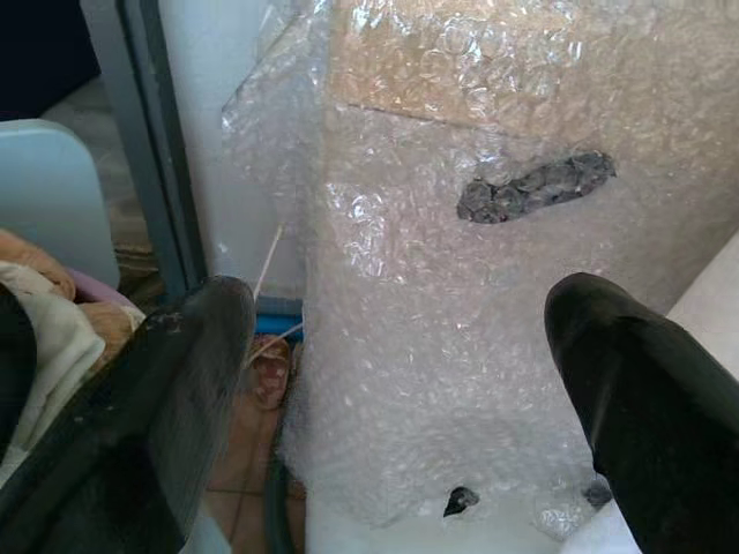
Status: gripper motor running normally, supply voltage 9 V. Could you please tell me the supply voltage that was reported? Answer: The reported supply voltage is 9 V.
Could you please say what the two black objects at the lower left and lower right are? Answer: The gripper's fingers
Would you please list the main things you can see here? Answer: Plastic packaging, cardboard, cloth, grey frame, tiled floor, black gripper fingers
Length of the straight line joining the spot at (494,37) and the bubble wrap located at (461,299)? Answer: 0.102 meters
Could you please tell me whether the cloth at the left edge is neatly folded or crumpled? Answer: The cloth at the left edge is crumpled.
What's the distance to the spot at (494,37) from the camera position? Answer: 0.149 meters
